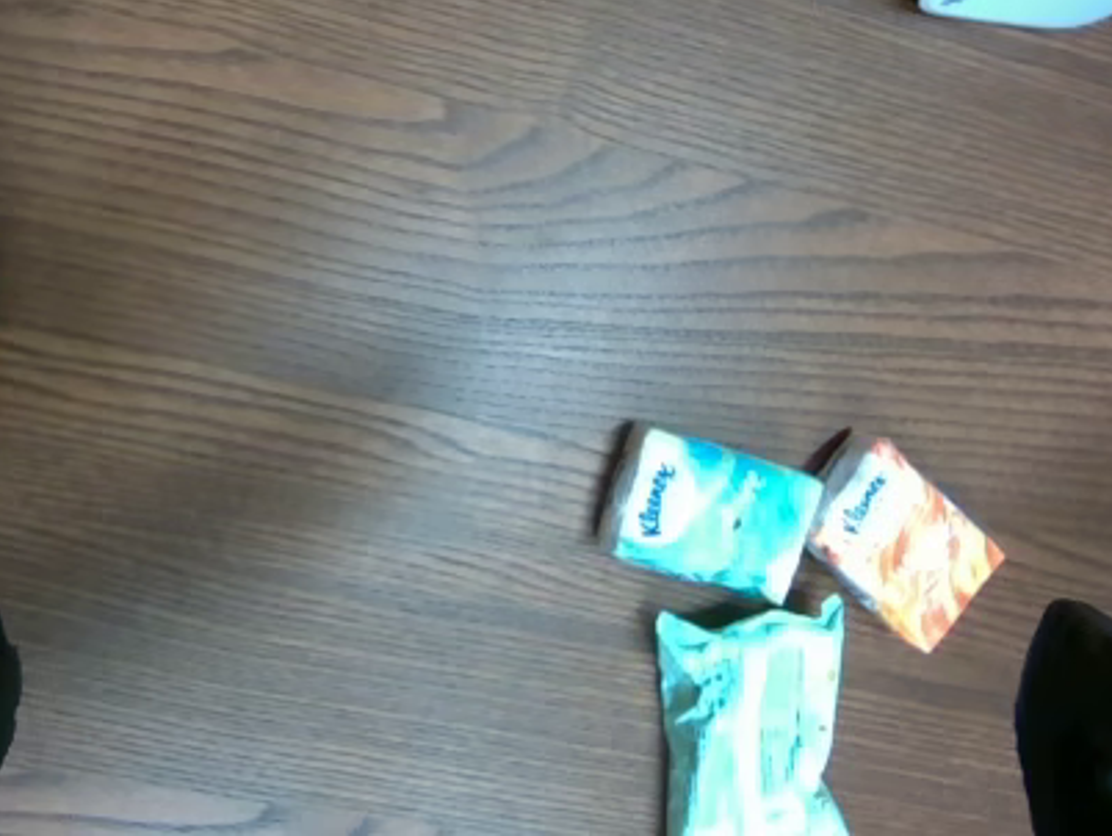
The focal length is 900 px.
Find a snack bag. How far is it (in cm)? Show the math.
Pixel: (748, 674)
Opposite edges: (666, 717), (835, 715)
Size in pixels = sqrt((835 - 666)^2 + (717 - 715)^2) = 169 px
True size: about 6.7 cm
Distance from the camera = focal length * true size / size in pixels = 900 * 6.7 / 169 = 35.7 cm
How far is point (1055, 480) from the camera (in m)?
0.398
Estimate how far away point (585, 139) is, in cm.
36.7
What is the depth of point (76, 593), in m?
0.338
